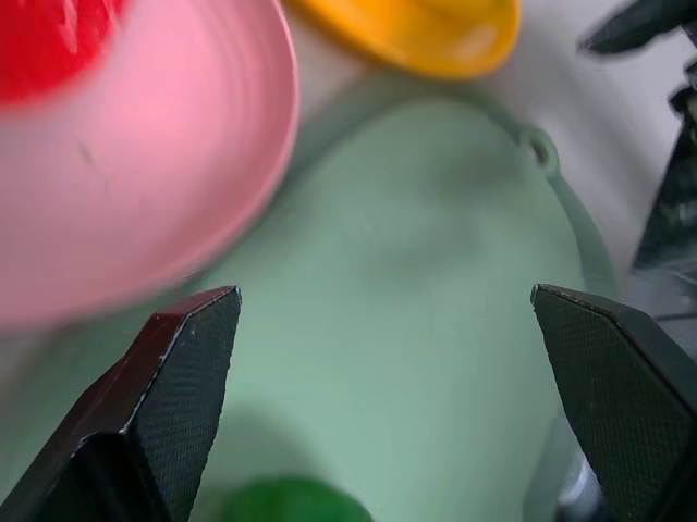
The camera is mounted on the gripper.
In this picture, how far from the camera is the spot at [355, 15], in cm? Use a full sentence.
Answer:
The distance between the lens and the spot at [355, 15] is 22.9 centimetres.
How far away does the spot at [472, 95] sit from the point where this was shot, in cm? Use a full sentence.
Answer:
Along the camera's viewing axis, the spot at [472, 95] is 27.9 centimetres out.
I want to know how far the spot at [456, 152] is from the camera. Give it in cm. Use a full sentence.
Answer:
As far as I can tell, the spot at [456, 152] is 25.6 centimetres from the camera.
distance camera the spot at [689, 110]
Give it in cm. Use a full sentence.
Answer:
The spot at [689, 110] sits 21.5 centimetres from the camera.
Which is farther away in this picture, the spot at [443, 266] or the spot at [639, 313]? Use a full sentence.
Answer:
Of the pair the spot at [443, 266] and the spot at [639, 313], the one farther out is the spot at [443, 266].
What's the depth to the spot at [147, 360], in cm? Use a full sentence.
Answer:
Measured from the camera, the spot at [147, 360] is 6.5 centimetres away.
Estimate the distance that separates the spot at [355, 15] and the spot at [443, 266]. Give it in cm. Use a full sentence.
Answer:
The direct distance between the spot at [355, 15] and the spot at [443, 266] works out to 14.4 centimetres.
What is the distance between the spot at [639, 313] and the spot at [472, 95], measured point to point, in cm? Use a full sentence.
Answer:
The spot at [639, 313] and the spot at [472, 95] are 23.9 centimetres apart.
